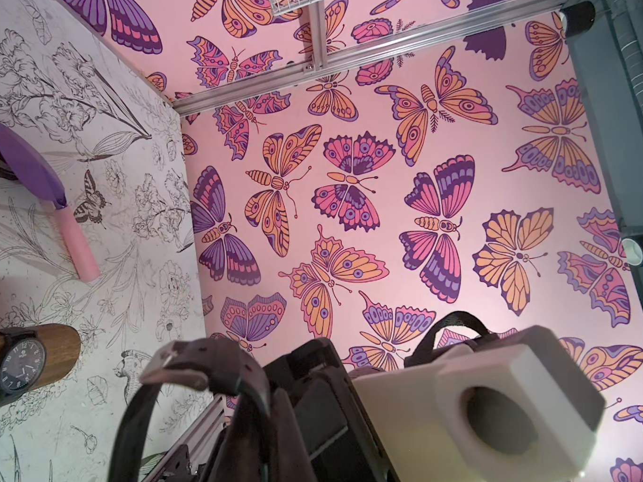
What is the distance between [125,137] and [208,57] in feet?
0.95

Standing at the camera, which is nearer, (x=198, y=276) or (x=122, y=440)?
(x=122, y=440)

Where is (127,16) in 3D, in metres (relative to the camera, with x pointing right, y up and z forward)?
(-0.361, 0.394, 0.522)

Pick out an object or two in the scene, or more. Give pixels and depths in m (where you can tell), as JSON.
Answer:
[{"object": "pink handle", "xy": [77, 244], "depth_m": 0.369}, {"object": "dark buckled strap", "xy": [201, 375]}]

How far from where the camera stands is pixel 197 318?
29.12 inches

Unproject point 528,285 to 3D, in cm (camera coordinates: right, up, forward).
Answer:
(43.9, -8.8, 78.9)

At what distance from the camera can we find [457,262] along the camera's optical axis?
799mm

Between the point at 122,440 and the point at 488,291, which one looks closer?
the point at 122,440

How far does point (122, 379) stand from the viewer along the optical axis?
0.45 m

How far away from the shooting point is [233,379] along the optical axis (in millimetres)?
75

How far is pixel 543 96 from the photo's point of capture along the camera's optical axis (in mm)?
801

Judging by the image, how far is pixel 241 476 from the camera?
0.205 ft

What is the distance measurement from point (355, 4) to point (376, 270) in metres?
0.55

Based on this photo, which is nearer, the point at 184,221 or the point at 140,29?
the point at 140,29

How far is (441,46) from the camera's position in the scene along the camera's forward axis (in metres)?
0.82

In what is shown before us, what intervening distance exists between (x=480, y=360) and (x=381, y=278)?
0.69 meters

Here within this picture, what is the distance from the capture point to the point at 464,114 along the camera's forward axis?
81.0 centimetres

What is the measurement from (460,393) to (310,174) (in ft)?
2.42
